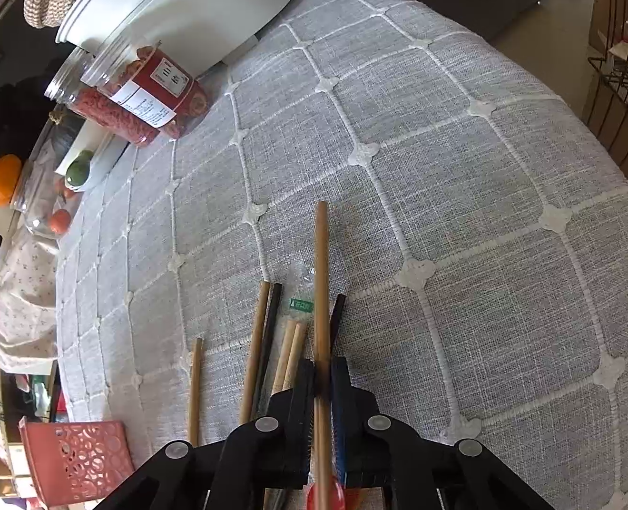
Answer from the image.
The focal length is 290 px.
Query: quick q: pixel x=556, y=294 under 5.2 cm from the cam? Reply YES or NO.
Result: NO
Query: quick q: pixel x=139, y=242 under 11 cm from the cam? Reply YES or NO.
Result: NO
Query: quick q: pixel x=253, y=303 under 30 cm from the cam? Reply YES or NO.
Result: YES
